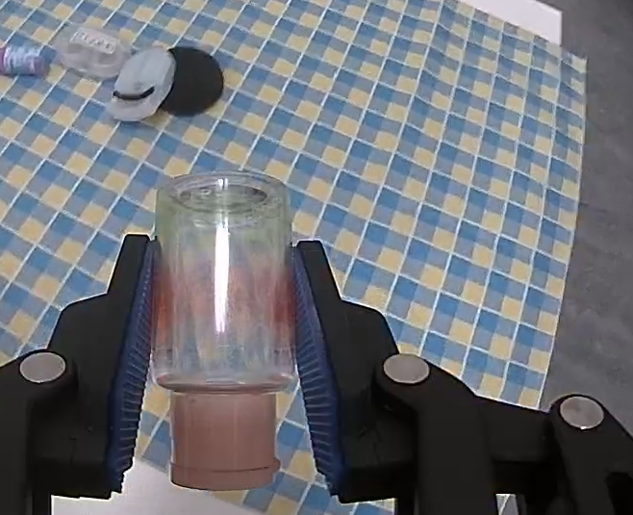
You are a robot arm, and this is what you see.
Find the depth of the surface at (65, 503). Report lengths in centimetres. 28.6
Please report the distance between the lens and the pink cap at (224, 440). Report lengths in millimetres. 103
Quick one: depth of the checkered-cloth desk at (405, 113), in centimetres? 41.8
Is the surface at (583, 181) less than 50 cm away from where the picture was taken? nope
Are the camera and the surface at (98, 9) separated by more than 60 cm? nope
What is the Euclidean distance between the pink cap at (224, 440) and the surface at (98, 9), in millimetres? 405
